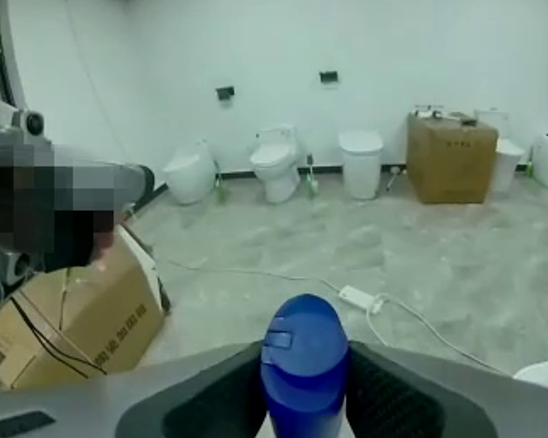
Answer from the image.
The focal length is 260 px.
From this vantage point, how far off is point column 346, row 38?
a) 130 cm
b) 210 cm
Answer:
b
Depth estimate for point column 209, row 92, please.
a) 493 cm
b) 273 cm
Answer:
b
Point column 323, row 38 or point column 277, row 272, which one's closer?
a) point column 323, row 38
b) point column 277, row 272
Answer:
b
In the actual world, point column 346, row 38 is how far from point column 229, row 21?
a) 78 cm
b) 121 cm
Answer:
b
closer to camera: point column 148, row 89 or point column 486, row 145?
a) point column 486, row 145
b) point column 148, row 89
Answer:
a
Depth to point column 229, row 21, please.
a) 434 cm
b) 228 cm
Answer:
b
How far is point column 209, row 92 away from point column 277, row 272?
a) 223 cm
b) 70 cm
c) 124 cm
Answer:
a
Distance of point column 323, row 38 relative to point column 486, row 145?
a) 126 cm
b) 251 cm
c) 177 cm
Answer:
c
